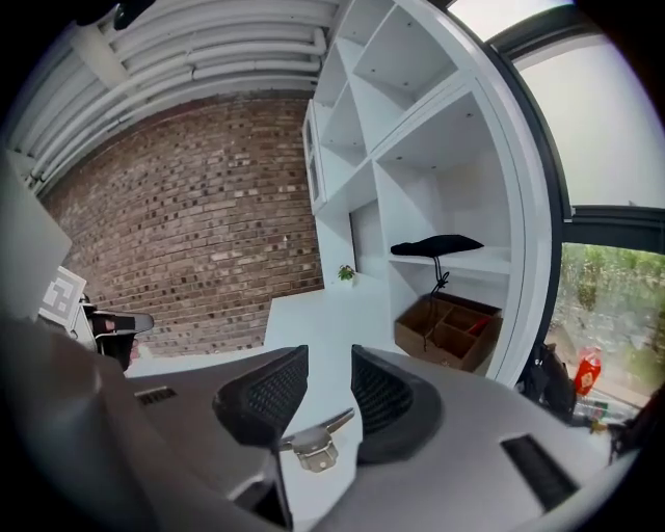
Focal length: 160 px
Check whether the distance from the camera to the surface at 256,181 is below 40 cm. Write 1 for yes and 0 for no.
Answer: 0
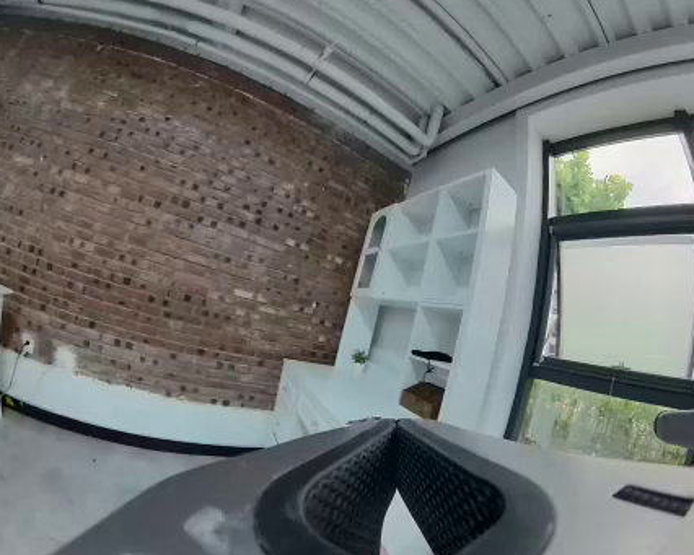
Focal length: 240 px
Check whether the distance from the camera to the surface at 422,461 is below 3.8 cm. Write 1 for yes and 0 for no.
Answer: 0
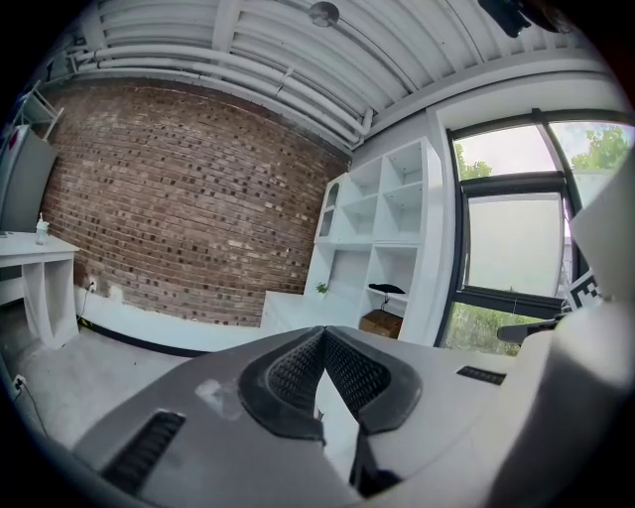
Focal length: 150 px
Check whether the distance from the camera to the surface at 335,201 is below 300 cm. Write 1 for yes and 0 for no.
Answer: 1
